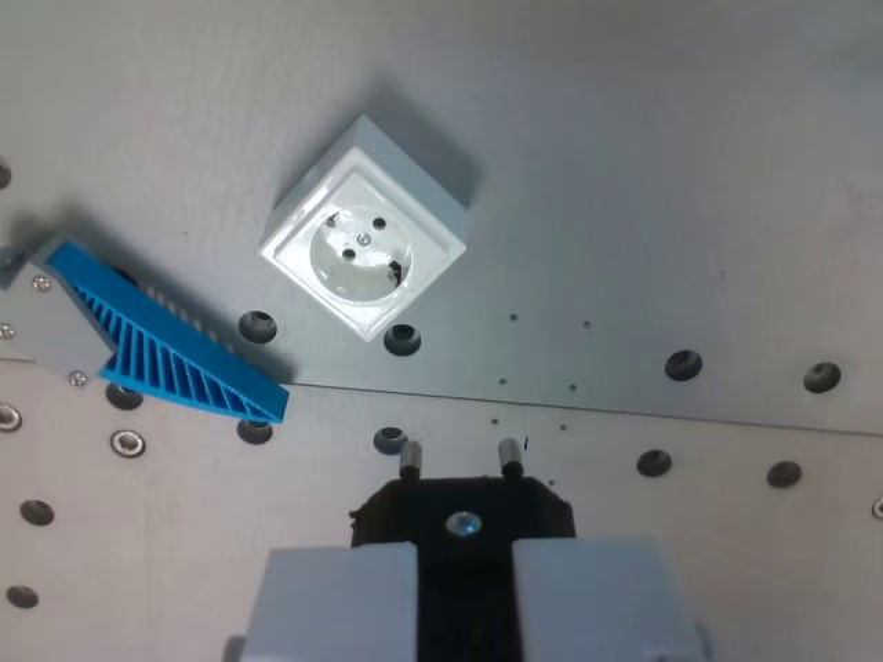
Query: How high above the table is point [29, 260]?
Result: Approx. 3.5 cm
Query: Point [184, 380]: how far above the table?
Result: Approx. 2.8 cm
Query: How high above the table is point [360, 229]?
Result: Approx. 3.2 cm
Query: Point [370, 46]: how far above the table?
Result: Approx. 0.0 cm
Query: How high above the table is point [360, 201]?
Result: Approx. 4.7 cm
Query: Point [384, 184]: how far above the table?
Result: Approx. 4.6 cm
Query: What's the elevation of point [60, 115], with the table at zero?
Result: Approx. 0.0 cm
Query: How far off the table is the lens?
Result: Approx. 35.8 cm
